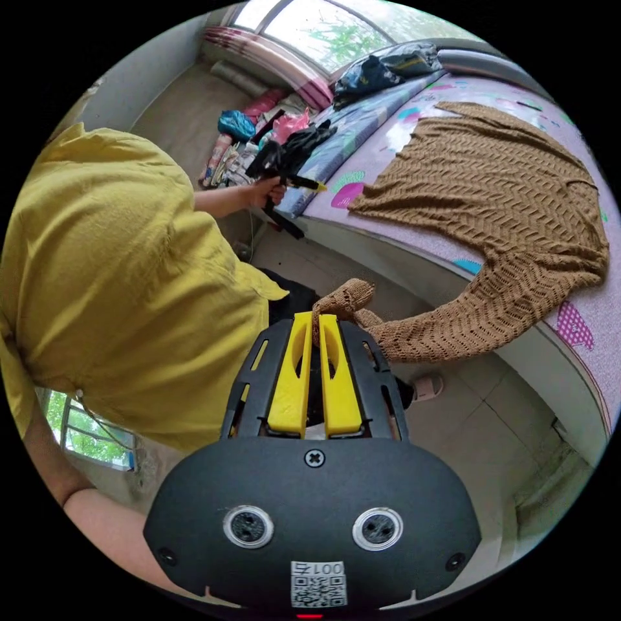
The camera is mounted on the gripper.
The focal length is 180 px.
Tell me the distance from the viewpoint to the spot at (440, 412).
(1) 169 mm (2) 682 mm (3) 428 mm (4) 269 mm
(2) 682 mm

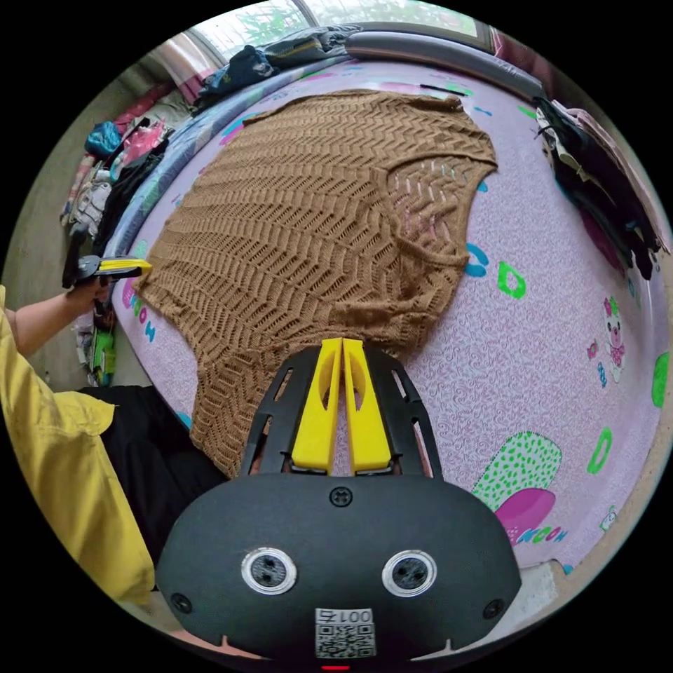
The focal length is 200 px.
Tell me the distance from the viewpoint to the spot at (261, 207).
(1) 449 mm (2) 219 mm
(2) 219 mm

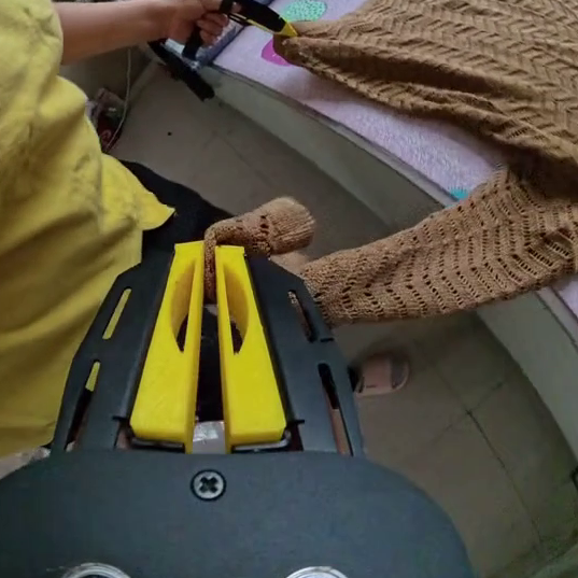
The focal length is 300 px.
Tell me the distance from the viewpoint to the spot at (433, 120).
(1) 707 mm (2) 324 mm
(2) 324 mm

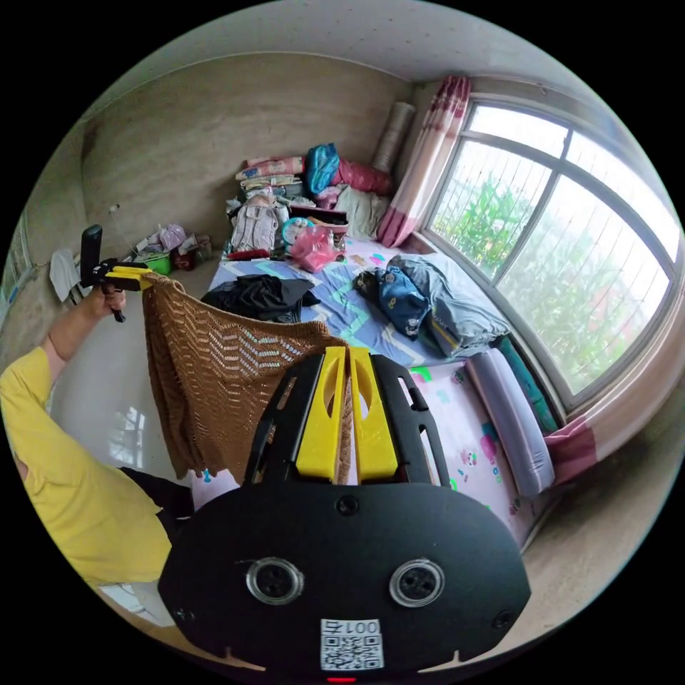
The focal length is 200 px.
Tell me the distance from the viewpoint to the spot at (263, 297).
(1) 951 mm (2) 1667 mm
(1) 951 mm

